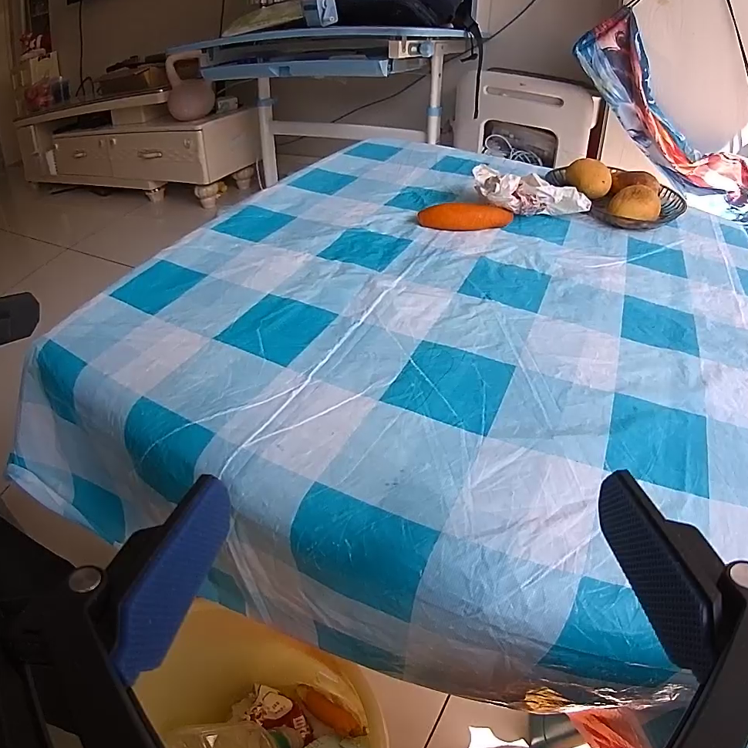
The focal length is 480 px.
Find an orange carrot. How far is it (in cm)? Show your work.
Position in the image: (465, 215)
Edge pixels: (416, 217), (513, 217)
Size in pixels = 513 − 416 = 97 px
Actual size ≈ 8.2 cm
Distance = focal length × actual size ÷ size in pixels = 480 × 8.2 ÷ 97 = 40.6 cm
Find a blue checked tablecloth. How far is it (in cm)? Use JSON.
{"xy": [453, 358], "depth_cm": 25.4}
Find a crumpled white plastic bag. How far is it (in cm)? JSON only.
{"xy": [527, 192], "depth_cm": 37.6}
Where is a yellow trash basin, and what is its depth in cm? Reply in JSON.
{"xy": [368, 712], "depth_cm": 24.1}
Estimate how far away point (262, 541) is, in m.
0.185
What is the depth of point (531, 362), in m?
0.254
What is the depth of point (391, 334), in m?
0.269
